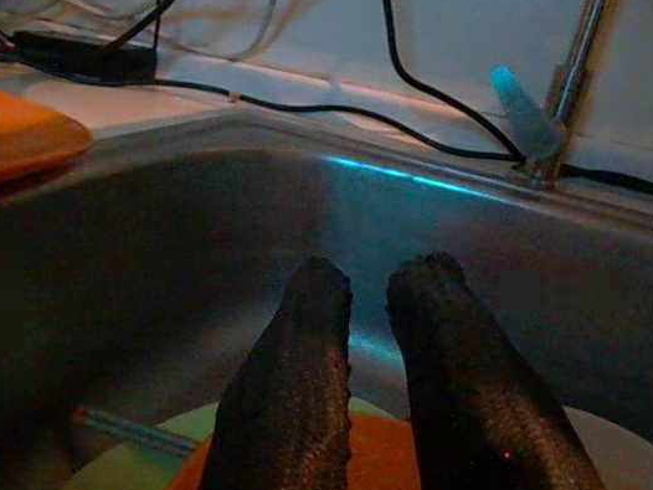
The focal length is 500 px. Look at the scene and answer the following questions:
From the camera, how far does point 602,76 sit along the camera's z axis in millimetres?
385

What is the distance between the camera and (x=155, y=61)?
0.522 meters

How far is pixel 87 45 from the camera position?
1.644 feet

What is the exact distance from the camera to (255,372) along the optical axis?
0.069 meters

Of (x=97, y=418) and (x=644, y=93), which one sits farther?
(x=644, y=93)

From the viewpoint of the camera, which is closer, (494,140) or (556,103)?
(556,103)

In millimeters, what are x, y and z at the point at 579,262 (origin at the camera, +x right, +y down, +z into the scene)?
(178, 12, 343)

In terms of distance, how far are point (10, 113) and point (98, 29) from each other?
0.323m

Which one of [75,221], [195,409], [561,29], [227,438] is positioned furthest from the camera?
[561,29]

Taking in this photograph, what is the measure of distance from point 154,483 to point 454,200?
0.270 meters

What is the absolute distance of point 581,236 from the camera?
34.0 cm

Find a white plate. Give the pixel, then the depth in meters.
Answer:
[639, 473], 0.286 meters

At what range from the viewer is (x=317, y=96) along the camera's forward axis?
47.9 cm

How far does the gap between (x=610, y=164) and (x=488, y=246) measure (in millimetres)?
136

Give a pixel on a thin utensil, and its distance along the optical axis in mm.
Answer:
[132, 431], 303 mm

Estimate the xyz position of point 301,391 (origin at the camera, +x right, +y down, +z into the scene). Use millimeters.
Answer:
(-3, 19, 64)

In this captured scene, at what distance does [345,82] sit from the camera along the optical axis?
47.4 cm

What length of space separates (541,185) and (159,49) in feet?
1.341

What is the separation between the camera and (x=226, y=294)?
0.402 meters
